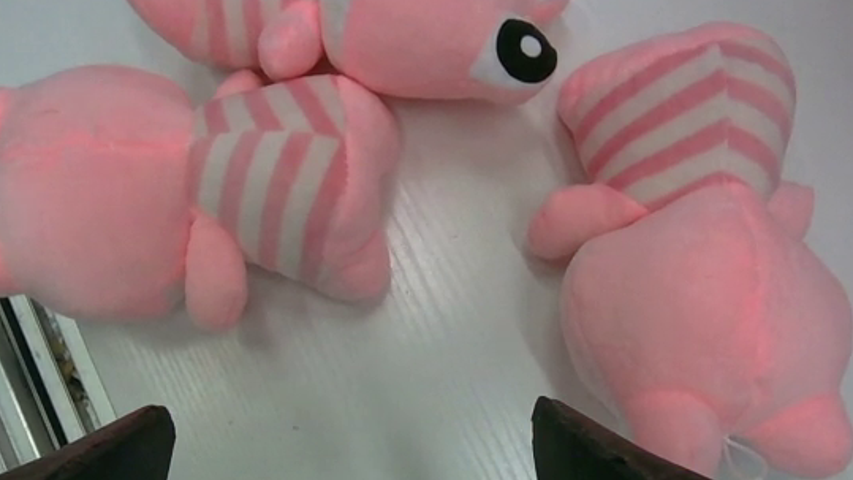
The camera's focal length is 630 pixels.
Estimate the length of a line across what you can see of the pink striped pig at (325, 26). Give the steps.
Real span ≈ 16.9 cm
Edge pixels: (152, 26), (538, 26)
Span in the image = 538 - 152 = 386 px
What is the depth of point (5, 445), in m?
0.309
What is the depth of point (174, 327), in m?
0.312
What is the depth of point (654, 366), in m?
0.227
